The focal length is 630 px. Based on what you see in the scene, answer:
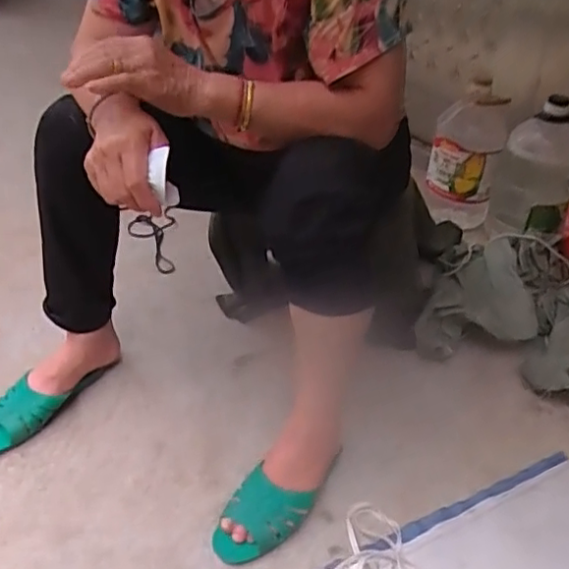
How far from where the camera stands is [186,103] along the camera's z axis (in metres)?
0.71

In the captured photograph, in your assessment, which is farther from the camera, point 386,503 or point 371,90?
point 386,503

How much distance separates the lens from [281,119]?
0.75 m

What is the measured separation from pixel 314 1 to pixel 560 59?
39.97 inches

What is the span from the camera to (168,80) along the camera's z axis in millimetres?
661

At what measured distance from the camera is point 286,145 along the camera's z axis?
0.83 m

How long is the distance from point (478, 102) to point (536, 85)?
238 mm

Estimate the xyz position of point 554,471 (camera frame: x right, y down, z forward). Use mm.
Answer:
(399, 276, 937)

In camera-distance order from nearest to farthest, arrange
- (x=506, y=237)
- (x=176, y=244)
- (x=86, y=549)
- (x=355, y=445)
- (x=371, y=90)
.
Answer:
(x=371, y=90) → (x=86, y=549) → (x=355, y=445) → (x=506, y=237) → (x=176, y=244)

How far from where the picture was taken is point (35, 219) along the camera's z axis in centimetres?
142.5

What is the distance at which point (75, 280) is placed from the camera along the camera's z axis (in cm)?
96.6

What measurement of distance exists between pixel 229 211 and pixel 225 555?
52.0 centimetres

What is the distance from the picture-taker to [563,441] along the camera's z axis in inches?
38.80

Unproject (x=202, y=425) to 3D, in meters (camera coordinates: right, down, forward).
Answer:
(-0.128, 0.220, 0.988)

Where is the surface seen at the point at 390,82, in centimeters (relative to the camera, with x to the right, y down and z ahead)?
(12.3, -23.5, 72.5)

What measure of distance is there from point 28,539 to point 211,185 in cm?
55.4

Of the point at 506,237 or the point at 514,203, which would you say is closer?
the point at 506,237

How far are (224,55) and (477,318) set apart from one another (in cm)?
62.0

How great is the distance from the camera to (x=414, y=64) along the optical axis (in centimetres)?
182.9

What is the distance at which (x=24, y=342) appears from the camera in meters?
1.12

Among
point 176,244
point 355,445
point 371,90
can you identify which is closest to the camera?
point 371,90

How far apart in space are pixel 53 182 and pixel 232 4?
0.34 metres

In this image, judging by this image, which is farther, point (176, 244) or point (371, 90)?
point (176, 244)
